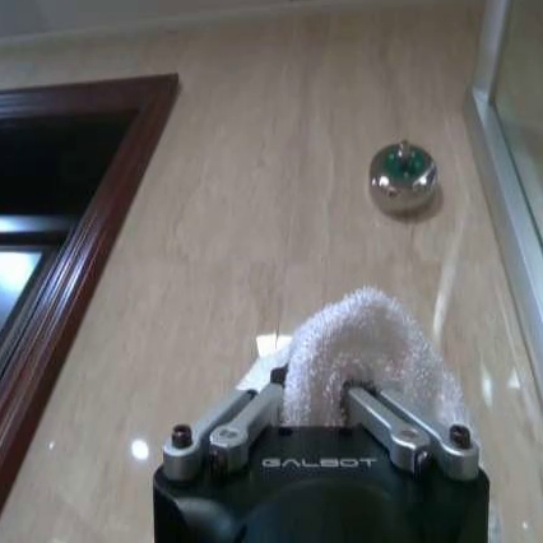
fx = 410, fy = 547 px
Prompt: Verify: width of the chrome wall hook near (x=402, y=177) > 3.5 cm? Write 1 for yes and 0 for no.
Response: 1

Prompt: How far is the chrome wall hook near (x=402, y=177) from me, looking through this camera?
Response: around 51.9 cm

